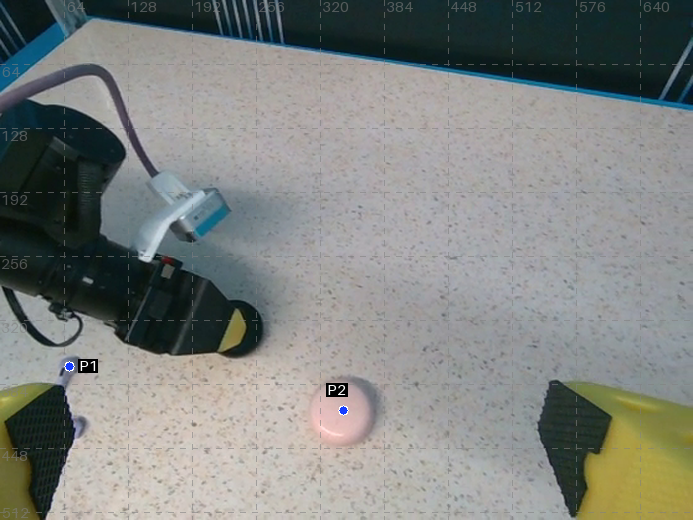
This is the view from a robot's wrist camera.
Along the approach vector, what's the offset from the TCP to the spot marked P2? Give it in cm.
19.7cm
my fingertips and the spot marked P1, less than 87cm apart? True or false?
True
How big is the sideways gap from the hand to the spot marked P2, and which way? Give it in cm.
Right 3.2cm
